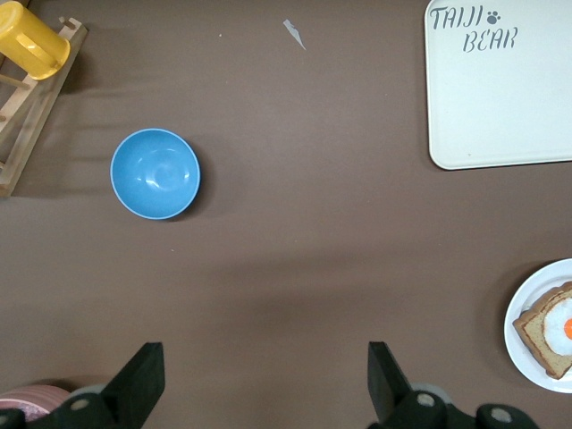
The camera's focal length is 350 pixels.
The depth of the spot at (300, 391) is 23 inches.
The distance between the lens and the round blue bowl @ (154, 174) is 22 inches.
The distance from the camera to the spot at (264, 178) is 22 inches.
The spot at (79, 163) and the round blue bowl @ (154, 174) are 5 inches apart.
